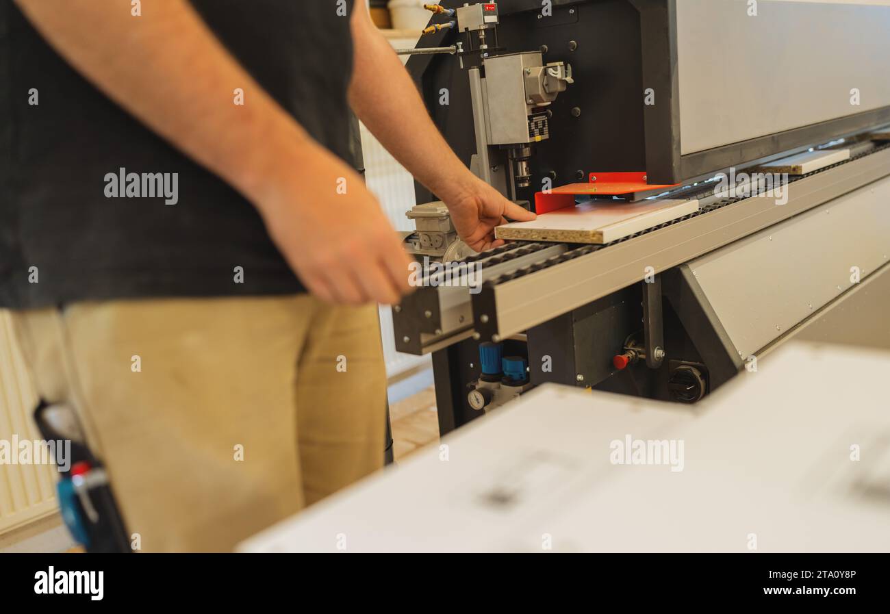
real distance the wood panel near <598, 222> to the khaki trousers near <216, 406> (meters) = 0.77
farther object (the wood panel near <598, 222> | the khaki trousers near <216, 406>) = wood panel
